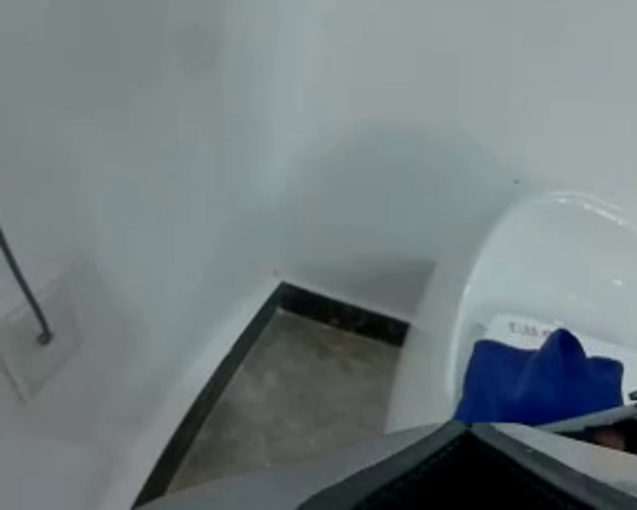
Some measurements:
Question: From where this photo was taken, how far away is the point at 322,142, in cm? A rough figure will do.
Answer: The camera is 73 centimeters from the point at 322,142.

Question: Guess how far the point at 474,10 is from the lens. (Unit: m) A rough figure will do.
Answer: 0.51 meters or so.

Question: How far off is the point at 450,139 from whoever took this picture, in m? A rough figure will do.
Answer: 0.63 meters or so.

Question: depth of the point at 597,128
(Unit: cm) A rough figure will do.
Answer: I'd say 49 centimeters.

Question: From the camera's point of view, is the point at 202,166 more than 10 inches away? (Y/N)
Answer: Y

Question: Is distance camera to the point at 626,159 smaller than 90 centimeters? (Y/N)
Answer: Y

